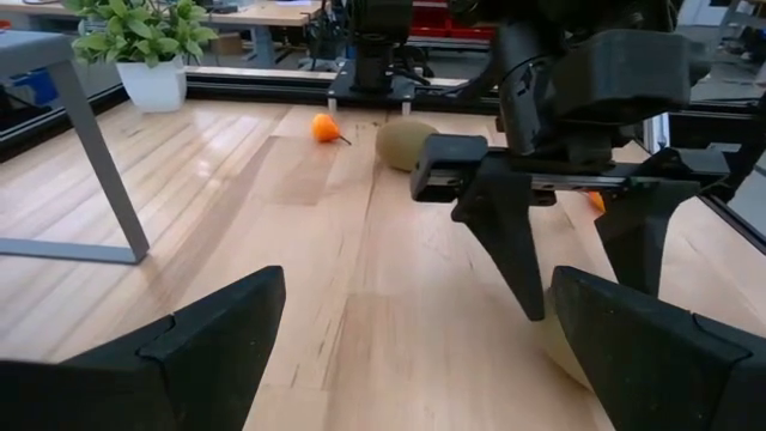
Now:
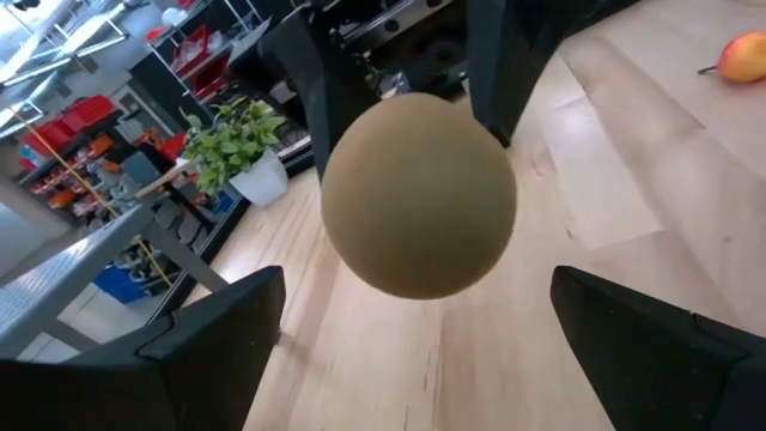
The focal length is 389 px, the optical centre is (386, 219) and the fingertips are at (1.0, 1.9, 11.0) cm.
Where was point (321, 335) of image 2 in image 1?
[201, 274]
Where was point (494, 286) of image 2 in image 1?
[400, 283]
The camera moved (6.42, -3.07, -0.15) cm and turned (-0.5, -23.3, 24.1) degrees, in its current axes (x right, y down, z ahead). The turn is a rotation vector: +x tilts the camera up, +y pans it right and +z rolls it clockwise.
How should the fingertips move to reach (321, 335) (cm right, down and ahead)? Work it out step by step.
Same point in image 1: (201, 274)
Lens distortion: small
With the camera's turn undone = (201, 274) rotated by (0.5, 23.3, -24.1) degrees = (401, 299)
Disparity in x = 401 - 321 = 80 px
Pixels from centre = 401 - 386 = 15 px
Depth = (focal length * move right - pixels from centre * move ahead) / disparity = (389 * 6.42 - 15 * (-0.15)) / 80 = (2497.38 - (-2.25)) / 80 = 2499.63 / 80 = 31.2 cm
Right of the camera = (x - centre x) * depth / focal length = (321 - 386) * 31.2 / 389 = -5.2 cm
Down from the camera = (y - centre y) * depth / focal length = (335 - 219) * 31.2 / 389 = 9.3 cm
From the fingertips = (right, down, depth) - fingertips = (-5.2, 9.3, 31.2) - (1.0, 1.9, 11.0) = (-6.2, 7.4, 20.2) cm
Would the fingertips close on that exact spot? no
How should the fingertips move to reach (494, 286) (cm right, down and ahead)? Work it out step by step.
Same point in image 1: (400, 283)
Lens distortion: small
With the camera's turn undone = (400, 283) rotated by (0.5, 23.3, -24.1) degrees = (594, 239)
Disparity in x = 594 - 494 = 100 px
Pixels from centre = 594 - 386 = 208 px
Depth = (focal length * move right - pixels from centre * move ahead) / disparity = (389 * 6.42 - 208 * (-0.15)) / 100 = (2497.38 - (-31.2)) / 100 = 2528.58 / 100 = 25.3 cm
Right of the camera = (x - centre x) * depth / focal length = (494 - 386) * 25.3 / 389 = 7.0 cm
Down from the camera = (y - centre y) * depth / focal length = (286 - 219) * 25.3 / 389 = 4.4 cm
From the fingertips = (right, down, depth) - fingertips = (7.0, 4.4, 25.3) - (1.0, 1.9, 11.0) = (6.0, 2.5, 14.3) cm
Would the fingertips close on that exact spot? no
